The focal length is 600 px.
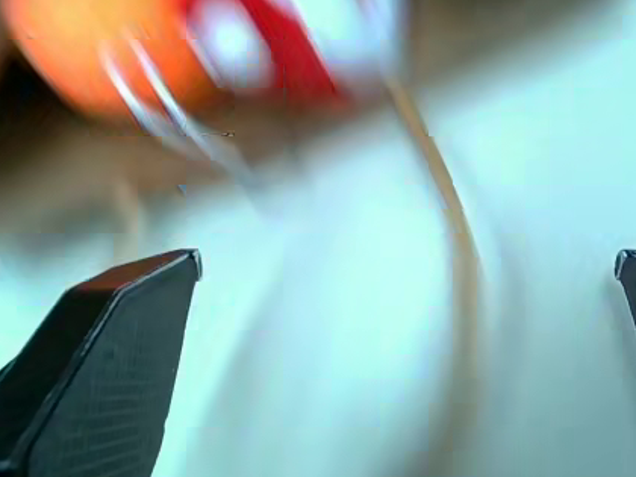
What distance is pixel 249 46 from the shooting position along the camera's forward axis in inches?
5.26

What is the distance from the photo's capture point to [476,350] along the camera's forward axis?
0.367ft

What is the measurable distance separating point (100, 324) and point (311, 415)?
6.2 centimetres

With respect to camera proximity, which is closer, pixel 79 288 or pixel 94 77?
pixel 79 288

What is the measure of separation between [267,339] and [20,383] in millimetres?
72

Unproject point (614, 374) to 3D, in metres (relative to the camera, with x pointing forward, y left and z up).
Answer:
(0.098, -0.050, -0.023)

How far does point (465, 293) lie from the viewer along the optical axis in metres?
0.12

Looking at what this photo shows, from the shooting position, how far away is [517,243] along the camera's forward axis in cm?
11.8

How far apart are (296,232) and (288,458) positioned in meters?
0.05

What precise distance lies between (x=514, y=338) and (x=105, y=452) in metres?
0.07

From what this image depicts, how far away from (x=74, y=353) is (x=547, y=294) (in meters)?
0.08

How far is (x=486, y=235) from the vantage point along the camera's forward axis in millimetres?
122

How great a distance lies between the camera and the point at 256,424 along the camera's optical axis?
126mm

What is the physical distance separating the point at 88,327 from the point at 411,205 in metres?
0.08

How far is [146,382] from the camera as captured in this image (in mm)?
83

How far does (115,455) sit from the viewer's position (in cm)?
7.4

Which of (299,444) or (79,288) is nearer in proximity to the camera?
(79,288)

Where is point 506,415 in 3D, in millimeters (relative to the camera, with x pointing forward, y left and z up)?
(103, -33, -31)

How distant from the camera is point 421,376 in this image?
0.12 m

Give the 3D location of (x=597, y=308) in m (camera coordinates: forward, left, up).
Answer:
(0.106, -0.051, -0.013)

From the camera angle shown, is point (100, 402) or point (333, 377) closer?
point (100, 402)
